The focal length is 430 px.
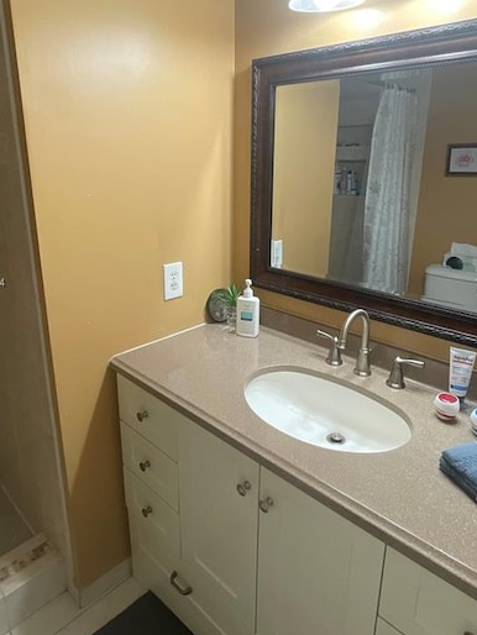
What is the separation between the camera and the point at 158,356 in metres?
1.39

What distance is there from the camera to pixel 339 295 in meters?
1.38

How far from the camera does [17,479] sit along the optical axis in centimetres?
183

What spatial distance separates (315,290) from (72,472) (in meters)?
0.97

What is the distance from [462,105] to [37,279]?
1.19 meters

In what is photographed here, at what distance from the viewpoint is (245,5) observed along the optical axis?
1.37 meters

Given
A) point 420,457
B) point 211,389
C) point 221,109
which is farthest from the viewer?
point 221,109

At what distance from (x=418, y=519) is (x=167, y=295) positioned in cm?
99

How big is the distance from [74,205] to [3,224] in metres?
0.28

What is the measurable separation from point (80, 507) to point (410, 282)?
125cm

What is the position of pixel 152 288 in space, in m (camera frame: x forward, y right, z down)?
(1.43, -0.29, -0.10)

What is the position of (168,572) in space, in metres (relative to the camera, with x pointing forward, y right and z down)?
(1.47, -0.23, 0.81)

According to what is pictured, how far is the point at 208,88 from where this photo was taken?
4.60ft

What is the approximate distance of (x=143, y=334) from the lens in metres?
1.45

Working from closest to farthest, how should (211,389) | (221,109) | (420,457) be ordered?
(420,457), (211,389), (221,109)

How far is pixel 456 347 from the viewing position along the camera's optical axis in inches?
45.4

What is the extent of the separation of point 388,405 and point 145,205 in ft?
3.00

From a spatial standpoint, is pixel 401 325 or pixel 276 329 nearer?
pixel 401 325

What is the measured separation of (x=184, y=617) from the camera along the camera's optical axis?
1.49 meters

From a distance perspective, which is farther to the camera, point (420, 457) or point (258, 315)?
point (258, 315)

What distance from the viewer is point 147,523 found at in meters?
1.49

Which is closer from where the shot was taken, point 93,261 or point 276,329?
point 93,261

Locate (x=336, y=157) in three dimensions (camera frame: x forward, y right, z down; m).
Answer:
(1.28, 0.30, -0.49)
